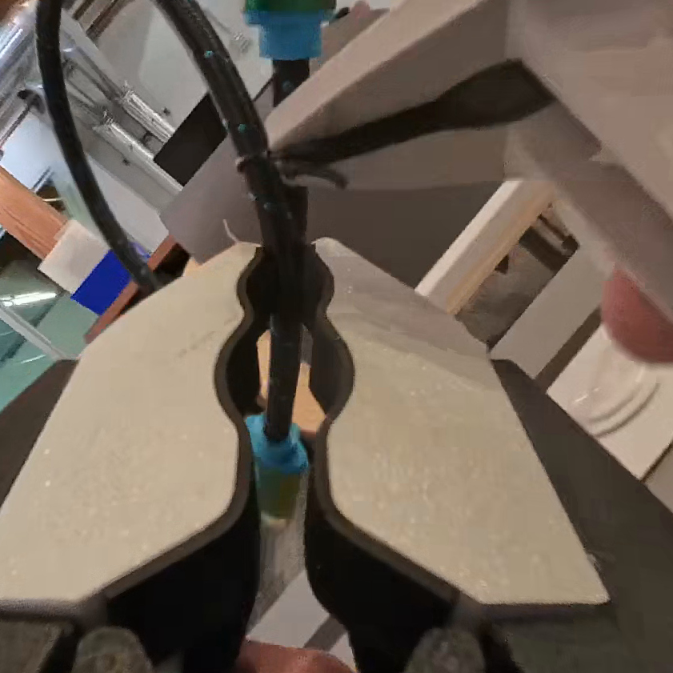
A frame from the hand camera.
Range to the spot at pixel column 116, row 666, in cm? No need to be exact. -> Around 6 centimeters.
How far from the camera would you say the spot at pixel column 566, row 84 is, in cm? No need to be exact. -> About 8 centimeters from the camera.
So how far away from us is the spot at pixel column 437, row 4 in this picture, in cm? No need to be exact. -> Its depth is about 9 centimeters.
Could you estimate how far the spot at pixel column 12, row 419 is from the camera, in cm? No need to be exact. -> 8 centimeters from the camera.
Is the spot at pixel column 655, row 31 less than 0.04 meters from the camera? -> No.
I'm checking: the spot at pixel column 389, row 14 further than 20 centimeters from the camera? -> No.
